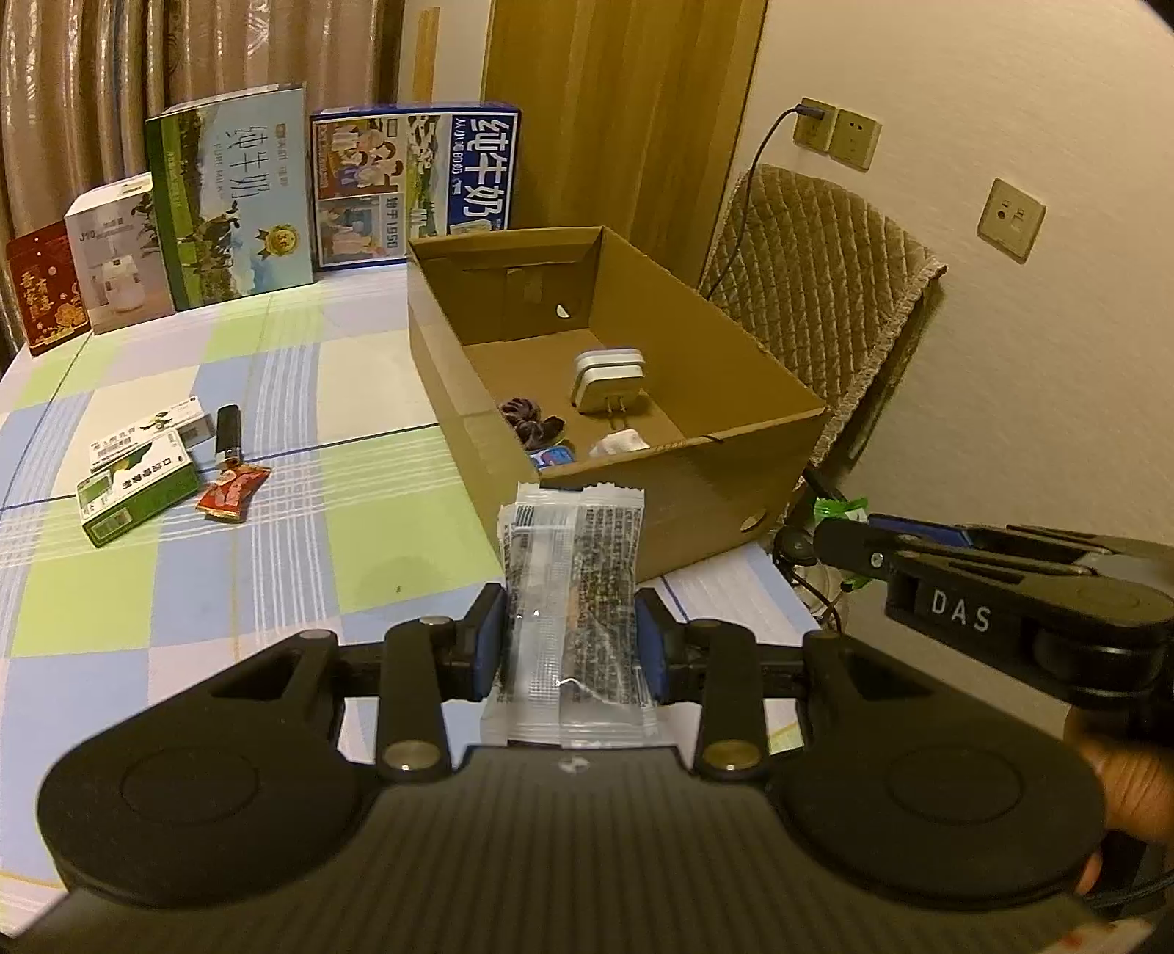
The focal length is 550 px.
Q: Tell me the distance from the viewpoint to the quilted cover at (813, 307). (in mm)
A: about 776 mm
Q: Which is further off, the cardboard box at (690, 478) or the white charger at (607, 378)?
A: the white charger
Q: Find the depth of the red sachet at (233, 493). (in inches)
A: about 14.6 in
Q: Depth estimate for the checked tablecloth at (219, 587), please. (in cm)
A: about 32.5 cm
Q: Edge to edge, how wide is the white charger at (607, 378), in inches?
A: about 2.5 in
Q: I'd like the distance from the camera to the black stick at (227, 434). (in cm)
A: about 42.3 cm
